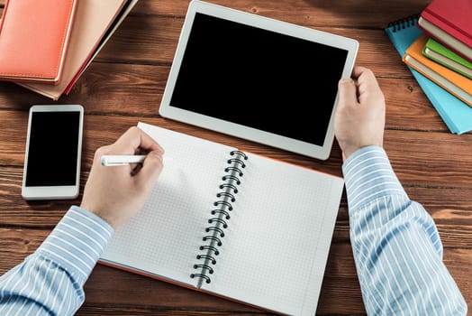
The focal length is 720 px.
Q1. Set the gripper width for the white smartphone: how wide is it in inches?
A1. 3.1

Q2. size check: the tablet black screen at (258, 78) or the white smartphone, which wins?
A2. tablet black screen

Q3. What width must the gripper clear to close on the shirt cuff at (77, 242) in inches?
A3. 2.7

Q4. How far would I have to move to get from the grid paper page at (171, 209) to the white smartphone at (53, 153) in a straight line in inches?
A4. 7.6

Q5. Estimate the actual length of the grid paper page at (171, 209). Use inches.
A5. 8.3

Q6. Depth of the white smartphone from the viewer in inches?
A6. 41.7

